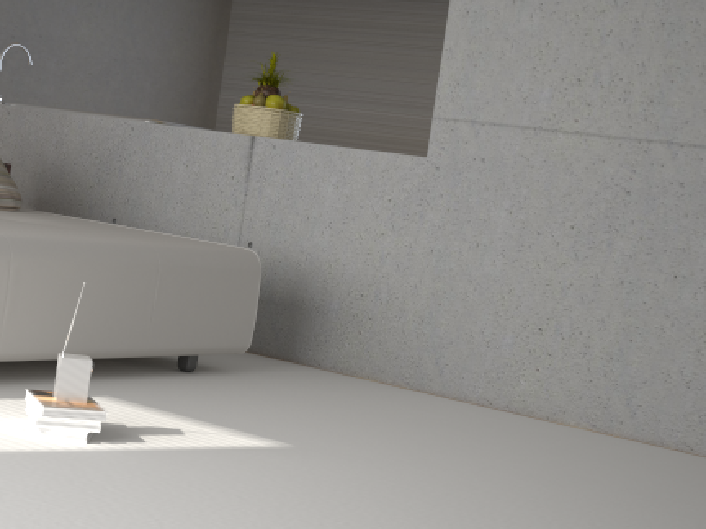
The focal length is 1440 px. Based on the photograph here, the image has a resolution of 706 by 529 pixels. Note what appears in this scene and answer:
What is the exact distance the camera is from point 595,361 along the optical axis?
19.3 ft

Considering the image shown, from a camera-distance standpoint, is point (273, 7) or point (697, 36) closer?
point (697, 36)

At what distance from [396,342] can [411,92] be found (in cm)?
500

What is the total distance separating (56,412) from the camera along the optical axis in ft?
13.4

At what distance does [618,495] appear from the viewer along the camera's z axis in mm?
4545

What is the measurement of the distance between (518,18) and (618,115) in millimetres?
619

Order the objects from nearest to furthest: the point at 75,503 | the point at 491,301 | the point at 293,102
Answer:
the point at 75,503 → the point at 491,301 → the point at 293,102

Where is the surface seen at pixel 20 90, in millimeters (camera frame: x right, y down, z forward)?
(-2347, -1228, 10120)

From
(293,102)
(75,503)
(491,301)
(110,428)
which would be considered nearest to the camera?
(75,503)

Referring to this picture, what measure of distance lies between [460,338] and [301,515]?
8.72 ft

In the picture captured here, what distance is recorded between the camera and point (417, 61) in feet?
36.3

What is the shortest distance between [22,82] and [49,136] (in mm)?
2798

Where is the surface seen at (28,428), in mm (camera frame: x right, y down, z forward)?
(-928, 469, 4093)

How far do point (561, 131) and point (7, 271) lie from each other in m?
2.42

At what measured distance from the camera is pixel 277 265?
264 inches

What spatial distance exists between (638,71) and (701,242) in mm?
739

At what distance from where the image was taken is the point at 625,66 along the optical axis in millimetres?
5858

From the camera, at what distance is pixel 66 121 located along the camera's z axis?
7.44 meters

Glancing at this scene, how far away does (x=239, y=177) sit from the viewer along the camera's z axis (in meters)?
6.85

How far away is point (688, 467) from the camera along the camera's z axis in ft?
17.4

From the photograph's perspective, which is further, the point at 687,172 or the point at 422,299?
the point at 422,299

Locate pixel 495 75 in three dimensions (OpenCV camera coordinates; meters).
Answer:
(0.60, -0.80, 6.16)

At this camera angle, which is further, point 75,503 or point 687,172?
point 687,172
